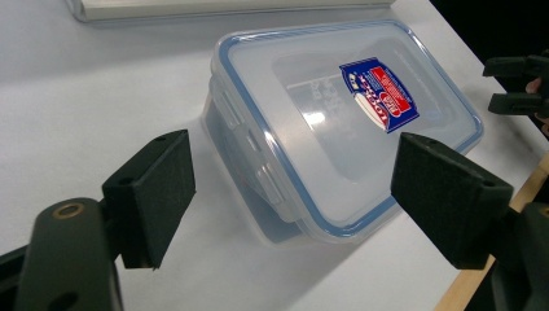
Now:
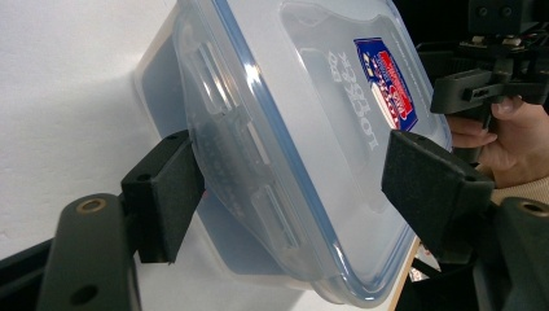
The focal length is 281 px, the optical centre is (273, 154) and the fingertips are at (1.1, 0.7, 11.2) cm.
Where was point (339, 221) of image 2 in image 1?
[312, 184]
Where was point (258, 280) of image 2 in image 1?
[291, 247]
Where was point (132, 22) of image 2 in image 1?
[201, 85]
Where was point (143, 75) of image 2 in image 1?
[205, 116]
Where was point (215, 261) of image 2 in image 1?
[259, 234]
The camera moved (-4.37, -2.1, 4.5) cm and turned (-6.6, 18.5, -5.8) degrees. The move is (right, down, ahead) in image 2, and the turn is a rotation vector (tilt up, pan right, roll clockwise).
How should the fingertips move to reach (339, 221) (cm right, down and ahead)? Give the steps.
Same point in image 1: (312, 184)
Lens distortion: small
Corrected for the turn = (312, 184) rotated by (6.6, -18.5, 5.8) degrees = (219, 151)
Disparity in x = 219 - 339 = -120 px
Pixels from centre = 219 - 273 = -54 px
Depth = (focal length * move right - pixels from centre * move ahead) / disparity = (281 * (-4.37) - (-54) * 4.5) / (-120) = (-1227.97 - (-243)) / (-120) = -984.97 / (-120) = 8.2 cm
Right of the camera = (x - centre x) * depth / focal length = (339 - 273) * 8.2 / 281 = 1.9 cm
Down from the camera = (y - centre y) * depth / focal length = (221 - 154) * 8.2 / 281 = 2.0 cm
From the fingertips = (right, down, depth) - fingertips = (1.9, 2.0, 8.2) - (1.1, 0.7, 11.2) = (0.8, 1.3, -3.0) cm
If I closed now, would that point be between the fingertips? maybe
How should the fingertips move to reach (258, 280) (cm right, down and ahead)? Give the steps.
Same point in image 1: (291, 247)
Lens distortion: small
Corrected for the turn = (291, 247) rotated by (6.6, -18.5, 5.8) degrees = (191, 211)
Disparity in y = 211 - 280 = -69 px
Pixels from centre = 211 - 154 = 57 px
Depth = (focal length * move down - pixels from centre * move ahead) / disparity = (281 * (-2.1) - 57 * 4.5) / (-69) = (-590.1 - 256.5) / (-69) = -846.6 / (-69) = 12.3 cm
Right of the camera = (x - centre x) * depth / focal length = (258 - 273) * 12.3 / 281 = -0.7 cm
Down from the camera = (y - centre y) * depth / focal length = (280 - 154) * 12.3 / 281 = 5.5 cm
From the fingertips = (right, down, depth) - fingertips = (-0.7, 5.5, 12.3) - (1.1, 0.7, 11.2) = (-1.8, 4.8, 1.1) cm
If I closed now, would that point be between the fingertips? no
